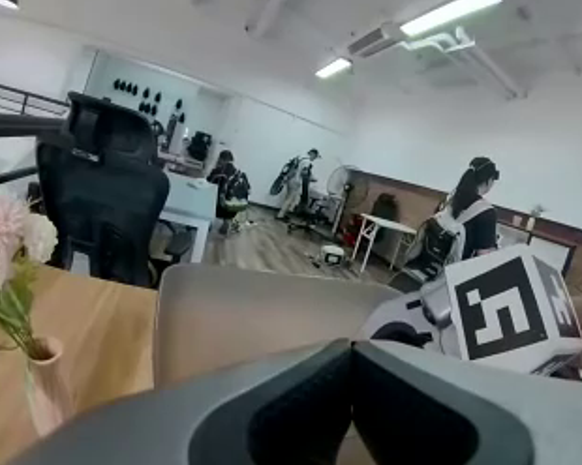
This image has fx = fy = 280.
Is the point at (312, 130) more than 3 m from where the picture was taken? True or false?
True.
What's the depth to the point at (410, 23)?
2.15 m from the camera.
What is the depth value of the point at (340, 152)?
It's roughly 5.42 m from the lens.
